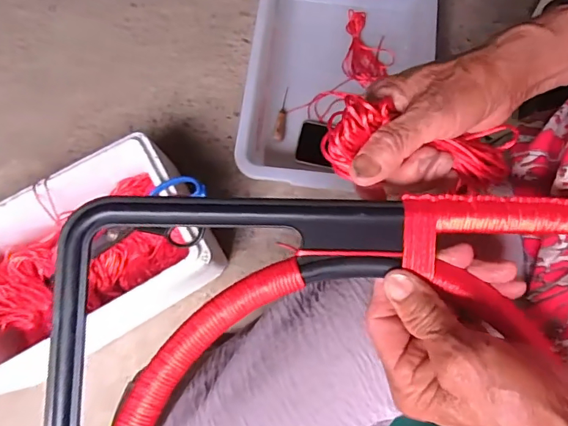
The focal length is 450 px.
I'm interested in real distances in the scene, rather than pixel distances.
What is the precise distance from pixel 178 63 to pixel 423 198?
72.1cm

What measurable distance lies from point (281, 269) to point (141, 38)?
77.9 cm

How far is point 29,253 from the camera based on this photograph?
703 mm

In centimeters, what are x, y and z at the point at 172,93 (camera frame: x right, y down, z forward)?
(-20.3, -22.3, 85.1)

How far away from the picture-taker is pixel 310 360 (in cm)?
27.1

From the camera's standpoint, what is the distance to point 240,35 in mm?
863

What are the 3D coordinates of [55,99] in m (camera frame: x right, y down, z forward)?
(-0.417, -0.212, 0.873)

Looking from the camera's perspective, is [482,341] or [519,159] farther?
[519,159]

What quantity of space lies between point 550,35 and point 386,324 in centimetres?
20.1

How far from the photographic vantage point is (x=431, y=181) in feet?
0.946

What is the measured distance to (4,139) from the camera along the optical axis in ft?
2.828

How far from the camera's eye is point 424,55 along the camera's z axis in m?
0.807

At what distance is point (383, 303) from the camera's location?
0.260 m

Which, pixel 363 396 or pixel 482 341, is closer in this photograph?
pixel 482 341

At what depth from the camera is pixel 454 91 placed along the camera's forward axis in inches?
9.99

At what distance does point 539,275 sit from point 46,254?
0.669 meters

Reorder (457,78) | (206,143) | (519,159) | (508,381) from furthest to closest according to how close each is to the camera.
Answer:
(206,143)
(519,159)
(457,78)
(508,381)

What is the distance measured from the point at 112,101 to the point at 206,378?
70.7 centimetres

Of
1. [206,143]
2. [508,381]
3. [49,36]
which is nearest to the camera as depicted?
[508,381]

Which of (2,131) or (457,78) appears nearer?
(457,78)

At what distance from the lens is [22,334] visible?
0.681 meters

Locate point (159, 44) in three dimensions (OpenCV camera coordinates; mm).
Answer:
(-235, -324, 881)

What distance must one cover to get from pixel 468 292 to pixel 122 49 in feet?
2.738
